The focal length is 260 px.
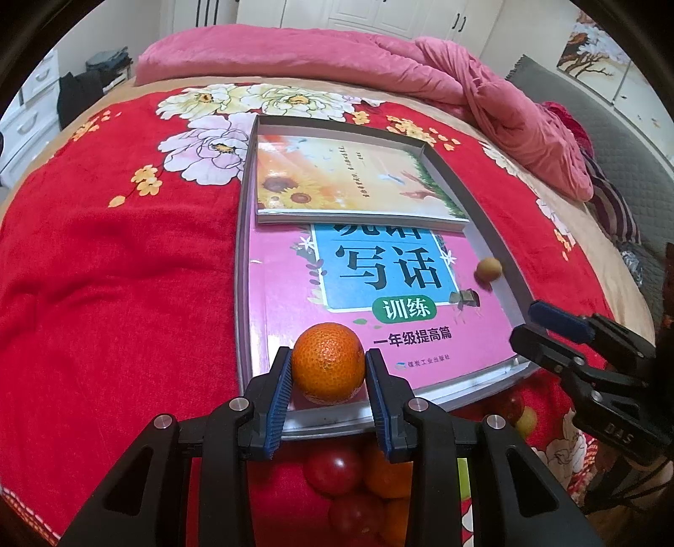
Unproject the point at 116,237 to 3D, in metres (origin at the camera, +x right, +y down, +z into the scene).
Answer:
(-0.165, -0.039, 0.146)

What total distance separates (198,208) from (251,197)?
4.3cm

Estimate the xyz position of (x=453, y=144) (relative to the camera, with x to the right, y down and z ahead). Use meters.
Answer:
(0.207, -0.246, 0.358)

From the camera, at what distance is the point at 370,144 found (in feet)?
0.933

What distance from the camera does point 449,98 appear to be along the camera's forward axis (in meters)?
0.552

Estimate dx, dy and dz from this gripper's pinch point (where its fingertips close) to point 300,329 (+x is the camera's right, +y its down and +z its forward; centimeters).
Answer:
(-1.8, -1.1, 2.0)

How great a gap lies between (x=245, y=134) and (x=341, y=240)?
190 mm

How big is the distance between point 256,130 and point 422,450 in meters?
0.297

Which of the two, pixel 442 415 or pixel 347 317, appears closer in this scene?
pixel 442 415

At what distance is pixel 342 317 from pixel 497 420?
111 mm

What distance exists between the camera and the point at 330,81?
1.597ft

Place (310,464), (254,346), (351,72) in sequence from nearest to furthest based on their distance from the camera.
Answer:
(310,464) → (254,346) → (351,72)

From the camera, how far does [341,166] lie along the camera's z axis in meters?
0.241

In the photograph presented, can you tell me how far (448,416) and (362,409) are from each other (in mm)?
70

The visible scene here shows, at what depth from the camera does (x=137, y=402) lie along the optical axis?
0.103m

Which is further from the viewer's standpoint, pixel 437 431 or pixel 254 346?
pixel 254 346

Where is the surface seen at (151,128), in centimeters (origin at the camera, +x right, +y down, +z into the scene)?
(-23.0, -20.4, 22.2)

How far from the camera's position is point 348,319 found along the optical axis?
16.1 centimetres

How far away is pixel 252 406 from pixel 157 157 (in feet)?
0.842

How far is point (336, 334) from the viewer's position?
0.357 feet

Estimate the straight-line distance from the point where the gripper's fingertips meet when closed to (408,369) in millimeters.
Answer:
55

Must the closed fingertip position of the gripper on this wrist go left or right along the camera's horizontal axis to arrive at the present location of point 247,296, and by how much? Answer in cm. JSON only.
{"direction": "left", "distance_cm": 5.1}

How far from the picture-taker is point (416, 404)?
0.250 feet

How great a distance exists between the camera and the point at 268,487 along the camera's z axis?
100 millimetres

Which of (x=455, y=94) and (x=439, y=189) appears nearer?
(x=439, y=189)

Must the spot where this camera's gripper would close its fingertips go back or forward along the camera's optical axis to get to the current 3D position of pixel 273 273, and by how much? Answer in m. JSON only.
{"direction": "forward", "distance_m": 0.036}

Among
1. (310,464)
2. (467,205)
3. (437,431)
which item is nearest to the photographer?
(437,431)
